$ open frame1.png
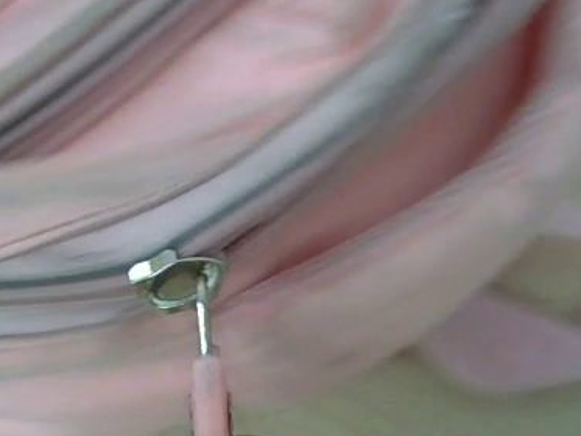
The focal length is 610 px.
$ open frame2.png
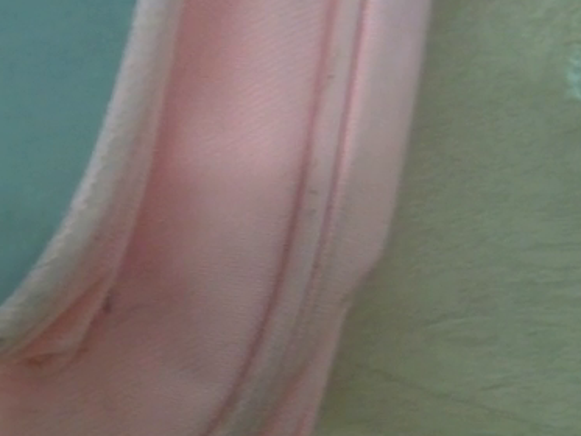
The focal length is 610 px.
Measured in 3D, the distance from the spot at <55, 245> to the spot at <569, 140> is 11.4 cm.
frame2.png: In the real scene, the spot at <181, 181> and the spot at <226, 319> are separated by 2.3 cm, point to point.
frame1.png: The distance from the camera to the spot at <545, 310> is 18.1 cm.
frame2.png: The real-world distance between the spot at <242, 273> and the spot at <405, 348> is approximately 5.9 cm.
